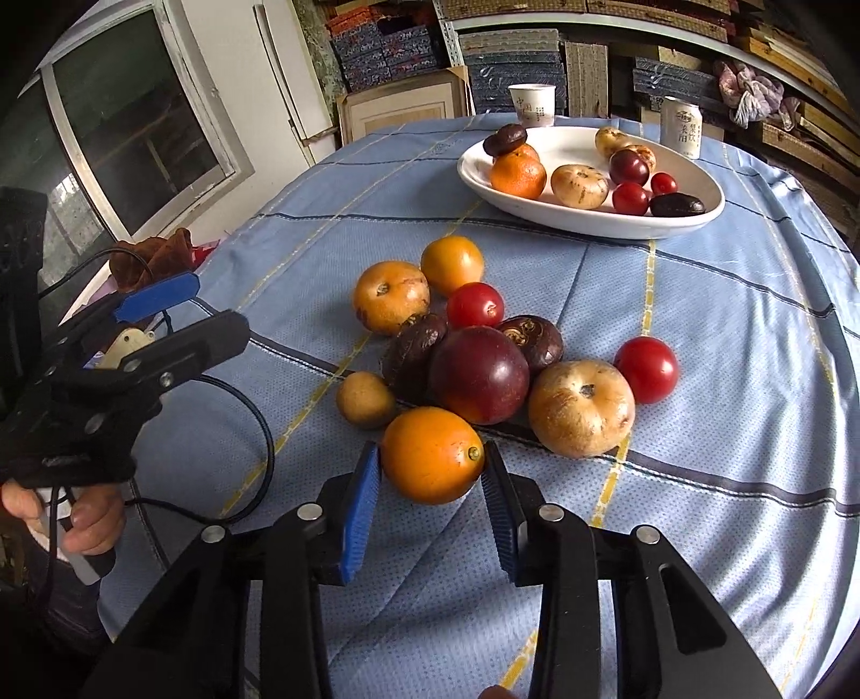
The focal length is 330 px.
### Tapping the tomato located at (646,362) on its right edge sends it which way, toward the centre or away from the centre of the image?
[a] toward the centre
[b] away from the centre
[a]

### Which way could the orange located at (431,452) slide in the image and risk hitting the tomato located at (646,362), right or left?
[a] right
[b] left
[a]

